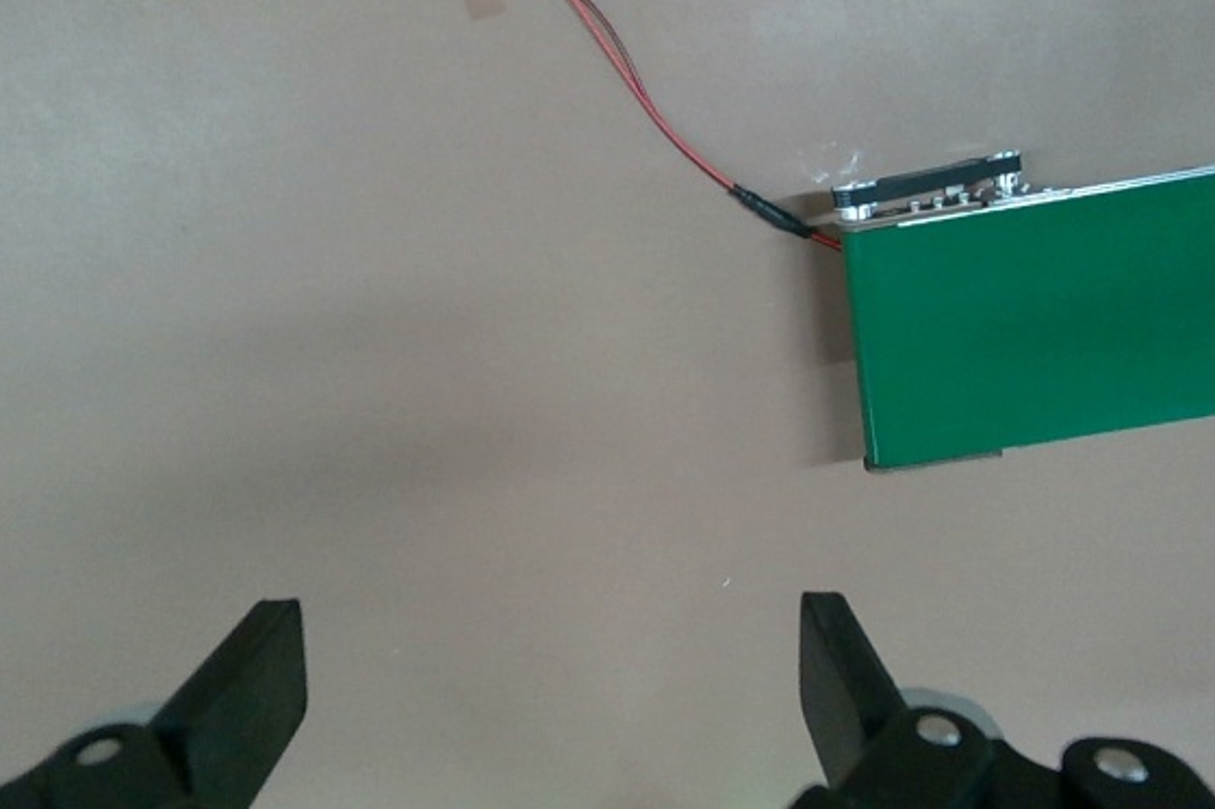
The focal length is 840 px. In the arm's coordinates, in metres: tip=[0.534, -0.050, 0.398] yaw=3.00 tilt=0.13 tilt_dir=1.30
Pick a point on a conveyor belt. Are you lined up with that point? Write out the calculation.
Conveyor belt: pixel (1081, 311)
Spot straight below the gripper: (604, 262)
Error right in the image ≈ 0.283 m
Error up in the image ≈ -0.021 m
Image right, in the arm's axes = (cos(yaw), sin(yaw)) = (cos(3.00), sin(3.00)) = (-0.990, 0.141)
Image up, in the arm's axes = (-sin(yaw), cos(yaw)) = (-0.141, -0.990)
Move = error right × image right + error up × image up = 0.283 × (-0.990, 0.141) + (-0.021) × (-0.141, -0.990) = (-0.277, 0.061) m
Goal = tip + move = (0.534, -0.050) + (-0.277, 0.061) = (0.257, 0.011) m
Distance to move = √((-0.277)² + 0.061²) = 0.284 m
Lined up (within 0.02 m)? 0.284 ≥ 0.02, so no
